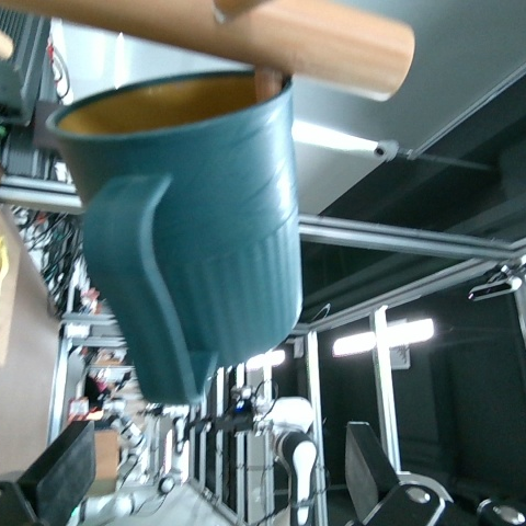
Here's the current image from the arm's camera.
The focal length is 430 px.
what in-plane offset gets the end effector aligned with the teal cup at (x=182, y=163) in the wrist cam view
Reply in plain English. Slide 9 mm left and 96 mm up.
How far does the camera sit from the teal cup? Reply in plain English. That's 123 mm.
